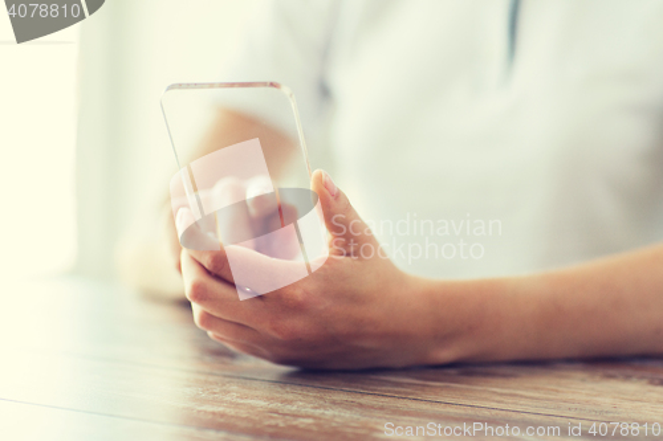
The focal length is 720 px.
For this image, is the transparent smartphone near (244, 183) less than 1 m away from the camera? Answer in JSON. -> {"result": true}
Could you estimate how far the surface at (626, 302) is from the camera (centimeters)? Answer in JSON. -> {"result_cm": 50.2}
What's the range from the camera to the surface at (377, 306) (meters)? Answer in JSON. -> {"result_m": 0.414}
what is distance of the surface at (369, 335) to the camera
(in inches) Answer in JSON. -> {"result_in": 16.3}
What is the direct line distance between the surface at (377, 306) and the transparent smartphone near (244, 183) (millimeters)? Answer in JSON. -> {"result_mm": 104}
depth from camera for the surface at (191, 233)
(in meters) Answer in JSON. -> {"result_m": 0.393}
